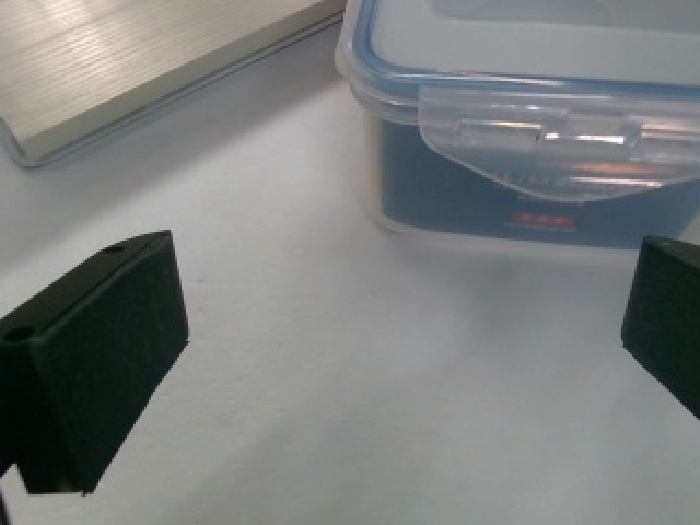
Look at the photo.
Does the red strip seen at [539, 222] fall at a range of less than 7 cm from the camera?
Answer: nope
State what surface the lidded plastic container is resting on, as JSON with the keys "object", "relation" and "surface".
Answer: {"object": "lidded plastic container", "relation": "on", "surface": "white surface"}
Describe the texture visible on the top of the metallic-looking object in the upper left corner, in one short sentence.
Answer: It has fine parallel lines running across it, like a brushed or grooved finish.
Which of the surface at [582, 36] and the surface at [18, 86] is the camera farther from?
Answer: the surface at [18, 86]
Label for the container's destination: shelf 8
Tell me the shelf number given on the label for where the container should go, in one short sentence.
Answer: The container should go to shelf 8.
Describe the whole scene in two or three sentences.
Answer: A clear plastic container with a latched lid and blue coloring sits on a white surface at the upper right. Part of a silvery, flat-topped object is visible in the upper left corner. Two black gripper fingers reach in from the left and right sides, with empty surface between them.
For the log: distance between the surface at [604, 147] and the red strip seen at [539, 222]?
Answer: 4.3 cm
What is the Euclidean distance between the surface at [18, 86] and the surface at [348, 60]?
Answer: 16.7 cm
